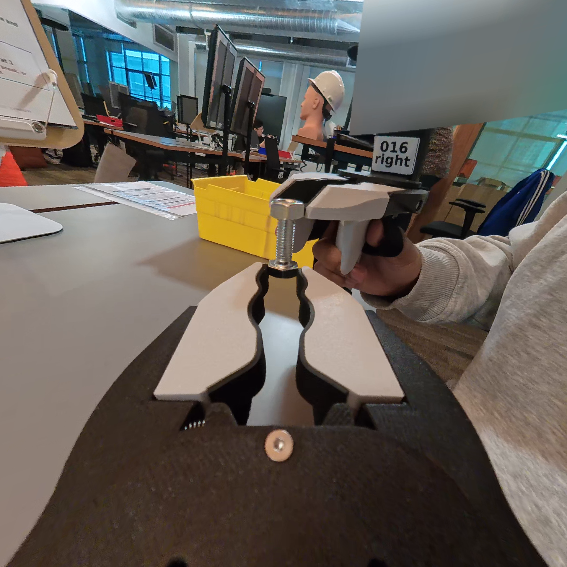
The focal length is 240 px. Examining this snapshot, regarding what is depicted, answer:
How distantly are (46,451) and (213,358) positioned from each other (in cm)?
15.4

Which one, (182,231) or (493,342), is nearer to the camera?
(493,342)

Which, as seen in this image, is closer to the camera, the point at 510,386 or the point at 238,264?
the point at 510,386

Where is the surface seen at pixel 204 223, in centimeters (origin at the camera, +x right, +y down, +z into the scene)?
(-14.5, -11.0, 43.5)

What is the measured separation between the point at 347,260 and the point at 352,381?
0.104 meters

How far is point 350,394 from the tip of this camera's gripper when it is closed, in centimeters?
9.2

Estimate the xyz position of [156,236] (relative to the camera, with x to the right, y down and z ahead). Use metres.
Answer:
(-0.227, -0.085, 0.425)

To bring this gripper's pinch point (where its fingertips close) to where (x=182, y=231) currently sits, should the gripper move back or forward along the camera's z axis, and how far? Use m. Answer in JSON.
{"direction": "forward", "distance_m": 0.324}

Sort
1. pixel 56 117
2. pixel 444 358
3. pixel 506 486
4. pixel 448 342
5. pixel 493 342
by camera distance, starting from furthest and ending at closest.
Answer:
1. pixel 448 342
2. pixel 444 358
3. pixel 56 117
4. pixel 493 342
5. pixel 506 486

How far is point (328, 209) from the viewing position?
4.92 inches

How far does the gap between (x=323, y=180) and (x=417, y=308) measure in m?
0.183

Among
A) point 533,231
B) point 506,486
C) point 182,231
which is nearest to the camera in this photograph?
point 506,486

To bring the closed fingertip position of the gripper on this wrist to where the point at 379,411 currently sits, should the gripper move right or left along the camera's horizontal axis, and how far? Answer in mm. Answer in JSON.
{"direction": "right", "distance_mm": 26}

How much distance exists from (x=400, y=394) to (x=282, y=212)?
3.58 inches

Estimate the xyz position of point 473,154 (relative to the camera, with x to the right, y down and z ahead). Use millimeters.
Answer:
(3268, -2230, 4097)

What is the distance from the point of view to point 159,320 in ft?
0.816

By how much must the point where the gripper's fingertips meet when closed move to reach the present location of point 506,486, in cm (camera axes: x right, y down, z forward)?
(14.6, 14.1, 1.0)

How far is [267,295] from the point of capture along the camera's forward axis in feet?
1.084

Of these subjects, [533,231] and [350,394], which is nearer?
[350,394]

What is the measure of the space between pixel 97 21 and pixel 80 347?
810.8 cm

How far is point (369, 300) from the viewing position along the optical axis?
28.2 centimetres

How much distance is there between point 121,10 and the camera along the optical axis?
499.8cm

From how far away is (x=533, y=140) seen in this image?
396.4 cm

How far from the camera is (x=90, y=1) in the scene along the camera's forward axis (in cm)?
474.2

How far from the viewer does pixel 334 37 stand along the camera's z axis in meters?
4.063

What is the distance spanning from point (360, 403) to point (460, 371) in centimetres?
172.3

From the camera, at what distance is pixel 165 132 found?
3485 mm
